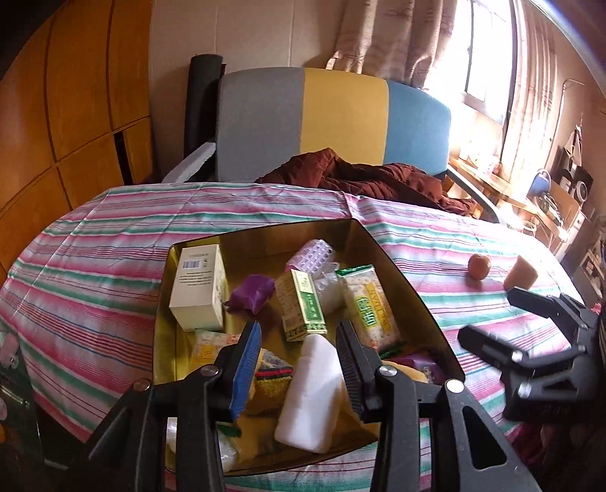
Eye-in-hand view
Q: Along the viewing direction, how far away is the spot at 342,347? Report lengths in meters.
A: Around 0.099 meters.
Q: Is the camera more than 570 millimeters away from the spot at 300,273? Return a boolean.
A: False
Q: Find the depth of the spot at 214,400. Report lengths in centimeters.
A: Around 6.3 centimeters.
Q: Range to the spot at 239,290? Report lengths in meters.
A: Around 0.264 meters.
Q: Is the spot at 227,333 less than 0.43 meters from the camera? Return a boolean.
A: True
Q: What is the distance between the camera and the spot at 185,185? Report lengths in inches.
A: Around 20.7 inches.
